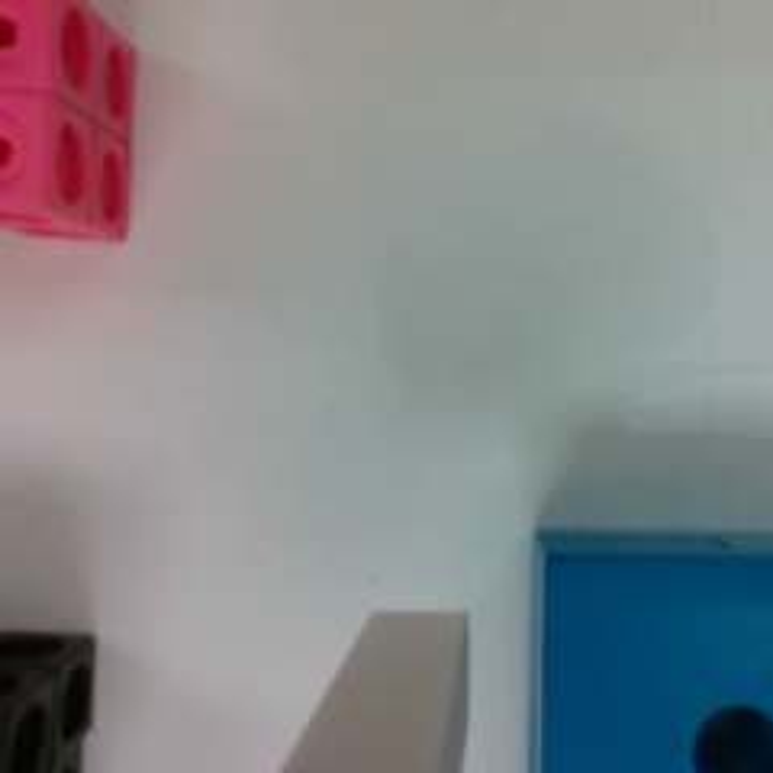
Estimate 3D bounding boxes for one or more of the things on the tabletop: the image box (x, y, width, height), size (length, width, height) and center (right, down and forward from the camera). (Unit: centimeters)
pink cube block: [90, 129, 42, 113], [2.0, 0.3, 1.6], [-5.1, -3.8, 19.9] cm
pink cube block: [97, 19, 41, 123], [1.9, 0.2, 1.6], [-5.0, -5.8, 19.9] cm

